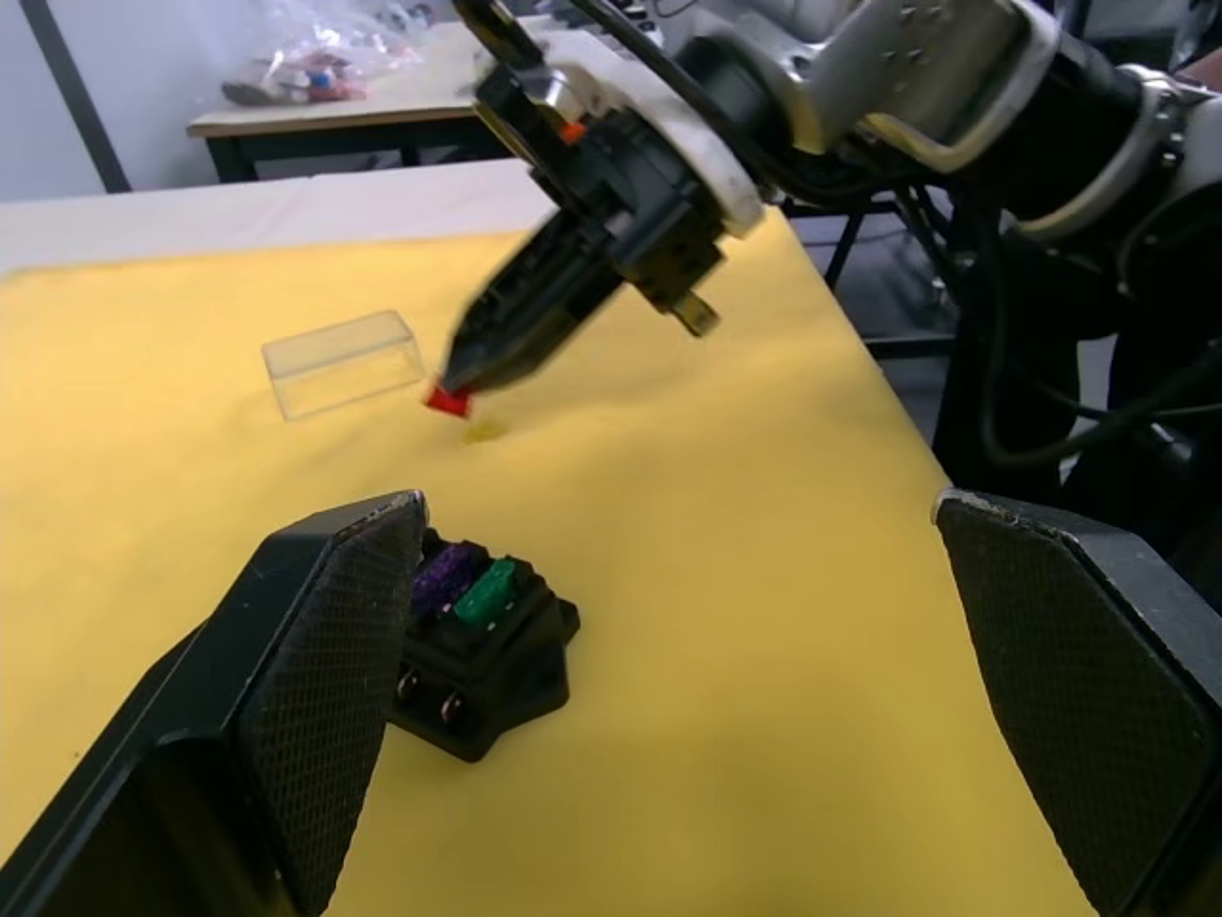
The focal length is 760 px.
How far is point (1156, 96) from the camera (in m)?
0.235
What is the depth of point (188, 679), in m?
0.060
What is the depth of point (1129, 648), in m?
0.064
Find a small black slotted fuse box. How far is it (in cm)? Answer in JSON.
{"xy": [489, 631], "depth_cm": 16.2}
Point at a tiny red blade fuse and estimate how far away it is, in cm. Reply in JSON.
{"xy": [451, 402], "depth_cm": 25.8}
